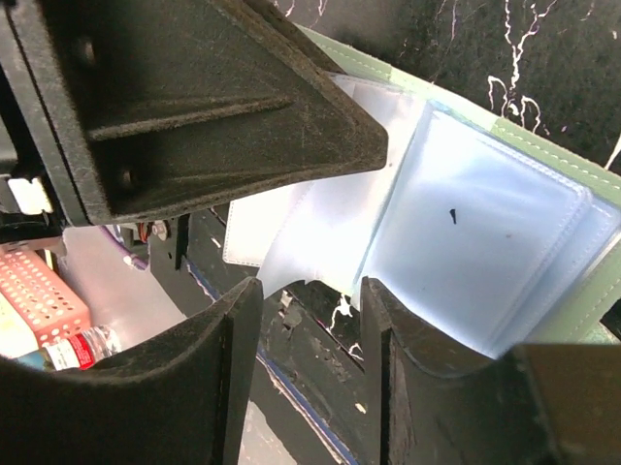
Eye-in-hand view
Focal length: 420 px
Operator: Let me know the depth of the spot at pixel (376, 203).
Robot: about 17.2 cm
Operator: Judge whether the spot at pixel (167, 251) lies more than 60 cm away from the camera.
Robot: no
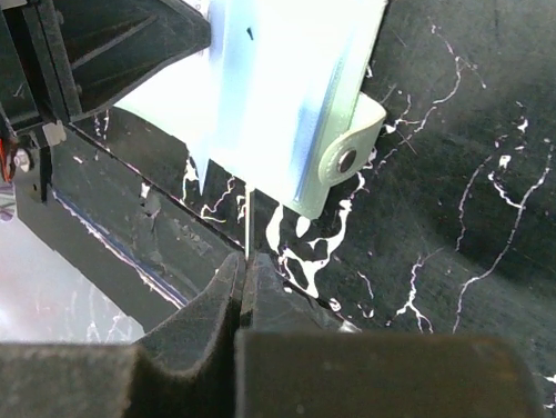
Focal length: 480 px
Operator: Let me know the depth of the spot at pixel (190, 150).
Robot: about 26.8 cm
Operator: Judge whether the spot at pixel (49, 414) lies more than 7 cm away from the camera.
Robot: no
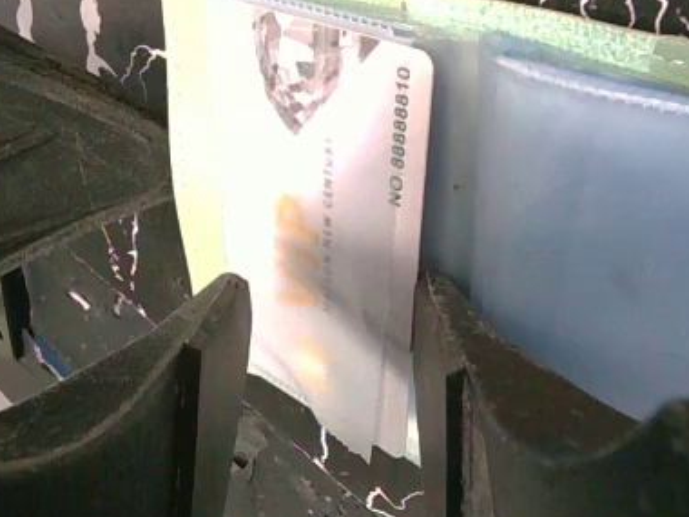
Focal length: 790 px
Operator: Let me know the depth of the spot at pixel (468, 86).
Robot: about 12.1 cm
Operator: Judge whether the spot at pixel (262, 316) lies more than 32 cm away from the camera.
Robot: no
